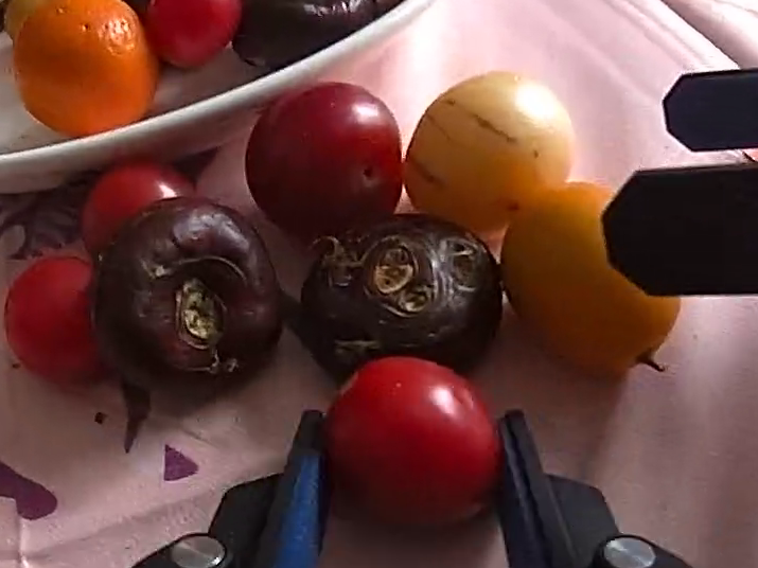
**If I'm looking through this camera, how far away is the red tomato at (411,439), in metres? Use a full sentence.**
The red tomato at (411,439) lies at roughly 0.104 metres from the camera.

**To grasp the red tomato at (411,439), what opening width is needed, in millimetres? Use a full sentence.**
In reality, the red tomato at (411,439) is 29 millimetres wide.

